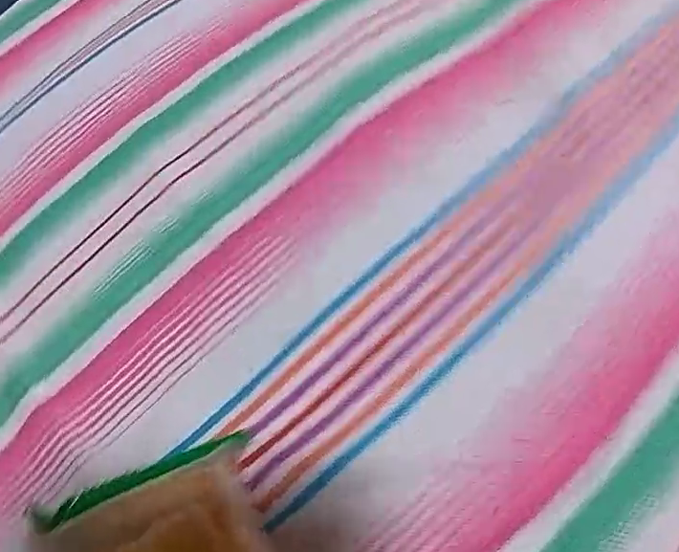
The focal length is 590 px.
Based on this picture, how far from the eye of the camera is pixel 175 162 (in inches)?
7.70

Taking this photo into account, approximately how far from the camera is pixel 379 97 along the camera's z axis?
0.660ft

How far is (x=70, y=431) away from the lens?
0.494 ft

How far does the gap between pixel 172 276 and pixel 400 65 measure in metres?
0.113

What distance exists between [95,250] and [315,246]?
0.072 metres

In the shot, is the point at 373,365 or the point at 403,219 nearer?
the point at 373,365

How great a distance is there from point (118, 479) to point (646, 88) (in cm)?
22.7

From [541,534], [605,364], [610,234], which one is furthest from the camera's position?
[610,234]

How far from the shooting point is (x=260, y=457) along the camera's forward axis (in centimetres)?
14.1

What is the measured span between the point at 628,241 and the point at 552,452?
0.072 meters

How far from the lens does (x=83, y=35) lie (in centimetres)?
24.1

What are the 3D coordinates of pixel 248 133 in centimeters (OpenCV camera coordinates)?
(-2.9, -5.0, 19.9)

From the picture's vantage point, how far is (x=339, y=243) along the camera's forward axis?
0.172 metres

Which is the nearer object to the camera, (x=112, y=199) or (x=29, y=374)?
(x=29, y=374)

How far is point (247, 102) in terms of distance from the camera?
0.677 ft

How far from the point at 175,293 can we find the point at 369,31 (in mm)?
130

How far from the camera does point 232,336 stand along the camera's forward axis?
0.160 meters

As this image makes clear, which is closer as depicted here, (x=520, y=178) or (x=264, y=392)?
(x=264, y=392)

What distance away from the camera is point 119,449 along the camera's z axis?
14.6 centimetres

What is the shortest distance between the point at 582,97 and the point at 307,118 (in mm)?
98

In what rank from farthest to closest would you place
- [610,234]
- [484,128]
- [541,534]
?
[484,128] > [610,234] > [541,534]

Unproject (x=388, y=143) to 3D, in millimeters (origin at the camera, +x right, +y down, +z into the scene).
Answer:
(17, -44, 190)

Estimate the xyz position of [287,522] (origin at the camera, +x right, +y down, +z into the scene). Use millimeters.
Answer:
(-12, 59, 132)
